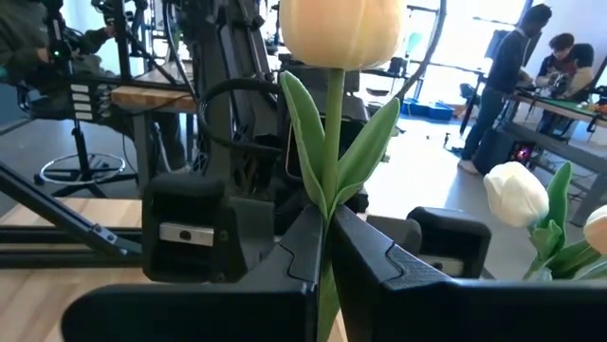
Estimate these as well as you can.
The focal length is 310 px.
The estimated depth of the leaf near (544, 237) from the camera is 21cm.
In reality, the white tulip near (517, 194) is 4cm wide.
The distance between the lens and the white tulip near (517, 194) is 20cm.
